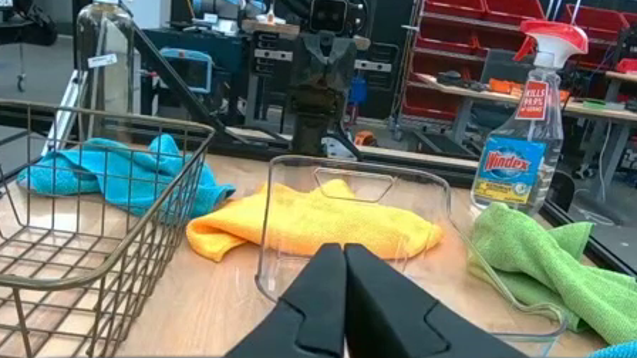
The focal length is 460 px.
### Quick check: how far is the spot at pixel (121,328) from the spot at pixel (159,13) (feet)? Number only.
12.8

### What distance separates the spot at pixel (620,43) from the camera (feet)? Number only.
12.9

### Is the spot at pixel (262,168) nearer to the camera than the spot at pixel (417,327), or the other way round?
spot at pixel (417,327)

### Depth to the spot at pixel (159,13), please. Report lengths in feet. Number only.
12.3

